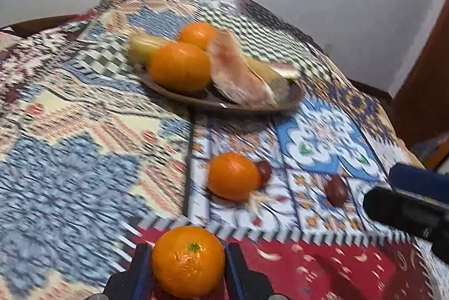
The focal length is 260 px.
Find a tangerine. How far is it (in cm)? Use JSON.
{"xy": [188, 259], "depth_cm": 10.3}
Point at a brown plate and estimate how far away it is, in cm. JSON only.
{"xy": [214, 104], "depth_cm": 21.8}
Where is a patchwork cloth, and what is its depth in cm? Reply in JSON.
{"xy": [61, 152], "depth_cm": 18.4}
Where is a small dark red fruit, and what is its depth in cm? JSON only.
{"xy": [335, 189], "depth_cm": 19.7}
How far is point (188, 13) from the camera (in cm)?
44.7
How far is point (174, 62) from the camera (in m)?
0.226
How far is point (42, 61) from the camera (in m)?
0.262
